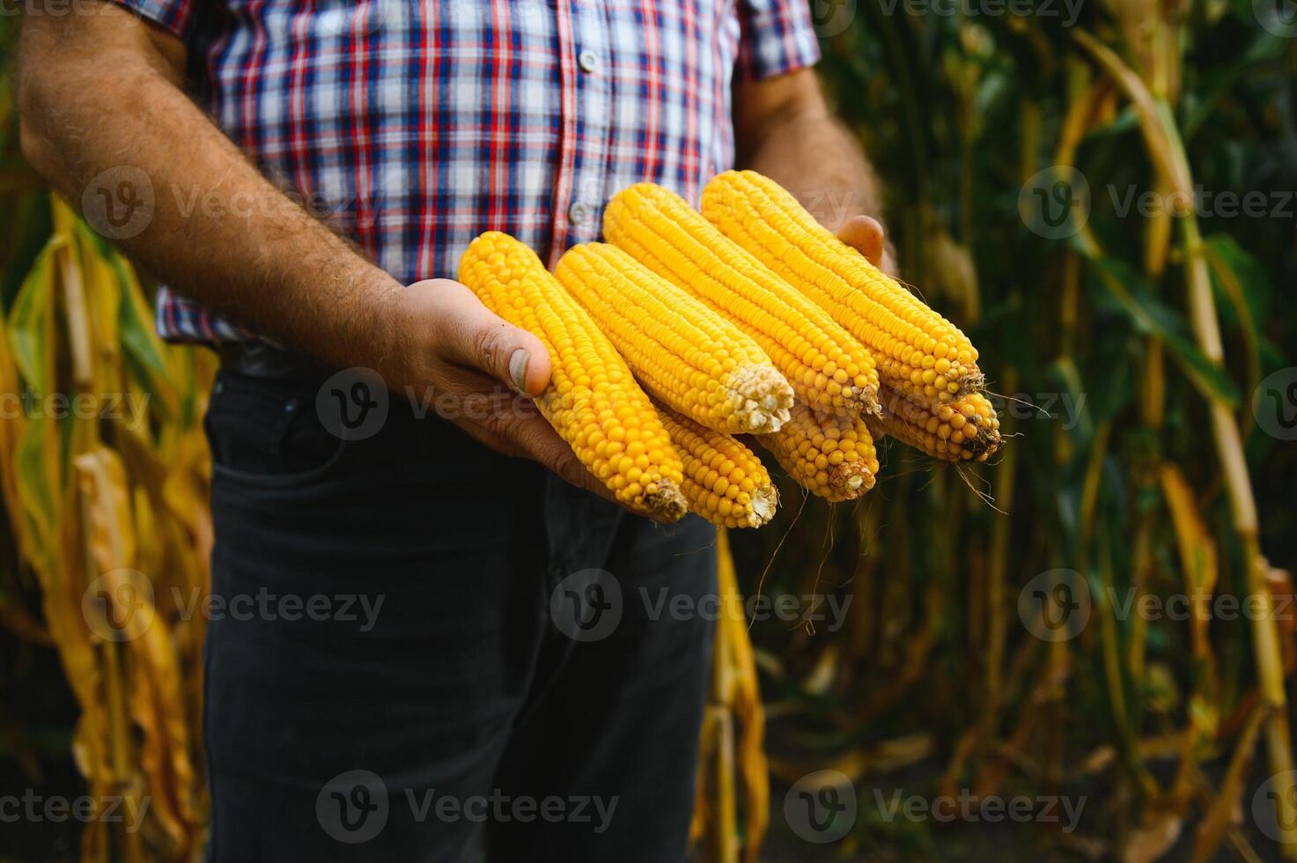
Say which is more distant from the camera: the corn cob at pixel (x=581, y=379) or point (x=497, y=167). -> Probably point (x=497, y=167).
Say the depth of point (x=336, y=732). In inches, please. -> 33.5 inches, roughly.
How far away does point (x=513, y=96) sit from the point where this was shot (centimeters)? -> Looks like 82.8 centimeters.
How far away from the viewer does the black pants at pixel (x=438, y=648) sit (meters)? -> Depth: 0.857 meters.
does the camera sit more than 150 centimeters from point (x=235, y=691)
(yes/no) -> No
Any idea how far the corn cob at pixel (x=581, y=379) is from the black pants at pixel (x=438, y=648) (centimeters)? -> They're about 27.1 centimeters apart.
